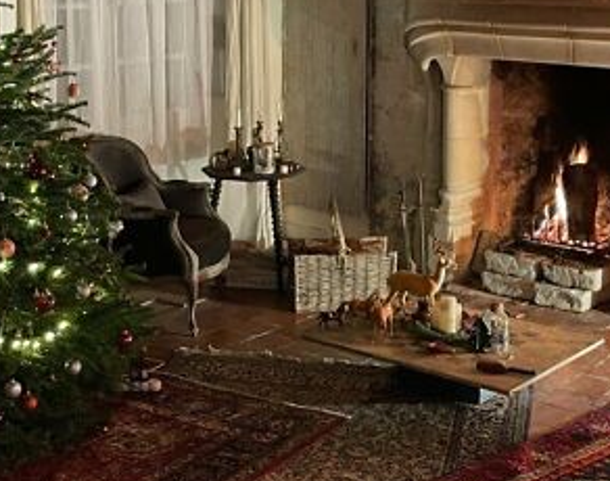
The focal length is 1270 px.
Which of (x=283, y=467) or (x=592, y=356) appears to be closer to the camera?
(x=283, y=467)

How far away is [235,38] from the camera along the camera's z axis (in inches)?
277

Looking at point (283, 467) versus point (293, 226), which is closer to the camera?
point (283, 467)

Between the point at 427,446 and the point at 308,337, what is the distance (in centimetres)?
77

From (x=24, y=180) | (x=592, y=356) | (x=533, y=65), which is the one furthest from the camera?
(x=533, y=65)

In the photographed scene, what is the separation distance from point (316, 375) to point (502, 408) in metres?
0.80

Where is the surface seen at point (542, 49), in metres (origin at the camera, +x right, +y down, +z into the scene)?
(1.15, -0.93, 6.08)

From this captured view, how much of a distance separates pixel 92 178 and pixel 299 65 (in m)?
2.48

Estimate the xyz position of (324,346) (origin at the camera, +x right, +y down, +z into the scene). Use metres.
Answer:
(0.08, 0.44, 5.40)

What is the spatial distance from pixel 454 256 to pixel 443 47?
43.2 inches

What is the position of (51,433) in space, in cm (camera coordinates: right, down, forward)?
(-90, 68, 455)

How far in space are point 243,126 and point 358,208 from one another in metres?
0.80

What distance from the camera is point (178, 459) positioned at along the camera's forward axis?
14.8 ft

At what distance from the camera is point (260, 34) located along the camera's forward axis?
7.11 metres

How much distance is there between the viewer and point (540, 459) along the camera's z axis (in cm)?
449

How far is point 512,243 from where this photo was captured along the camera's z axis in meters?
6.73

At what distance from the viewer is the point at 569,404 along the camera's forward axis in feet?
16.6

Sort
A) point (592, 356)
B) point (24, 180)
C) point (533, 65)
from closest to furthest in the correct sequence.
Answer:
1. point (24, 180)
2. point (592, 356)
3. point (533, 65)

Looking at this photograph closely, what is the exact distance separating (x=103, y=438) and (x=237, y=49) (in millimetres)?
2987

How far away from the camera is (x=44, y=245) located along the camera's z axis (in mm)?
4548

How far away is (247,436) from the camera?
471 cm

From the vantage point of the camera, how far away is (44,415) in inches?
179
